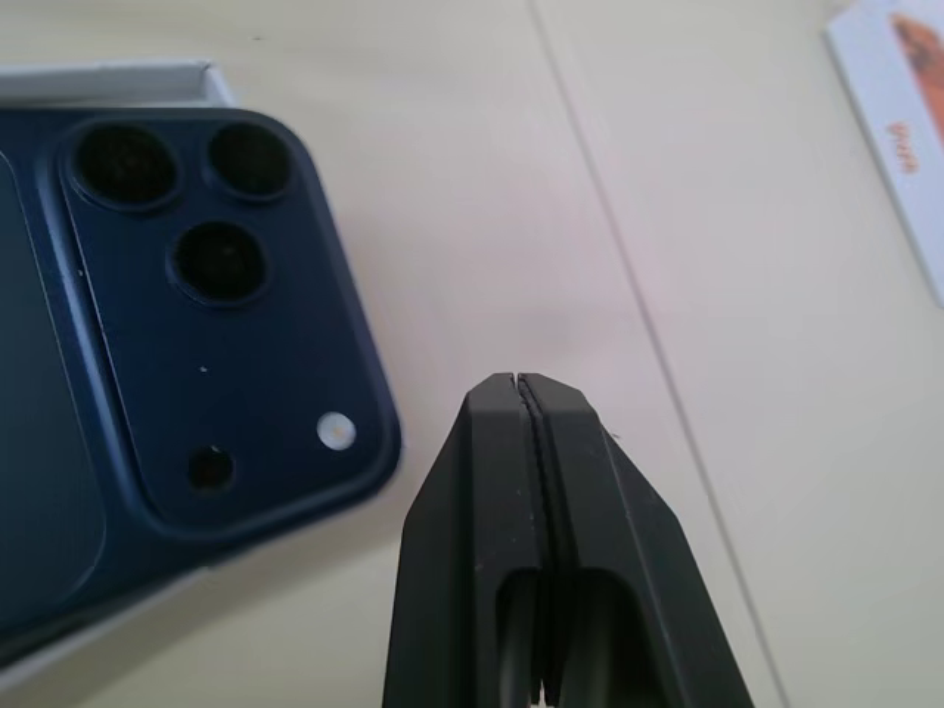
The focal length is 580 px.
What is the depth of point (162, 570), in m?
0.092
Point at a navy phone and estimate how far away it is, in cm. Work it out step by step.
Location: (198, 406)
Endpoints: (199, 109), (199, 565)
Span in pixels = 565 - 109 = 456 px
Physical span: about 8.0 cm
Depth = focal length * physical span / span in pixels = 580 * 8.0 / 456 = 10.2 cm
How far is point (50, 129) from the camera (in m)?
0.100
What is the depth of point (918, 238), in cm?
32.9
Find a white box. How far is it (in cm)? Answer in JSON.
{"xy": [174, 81], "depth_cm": 12.5}
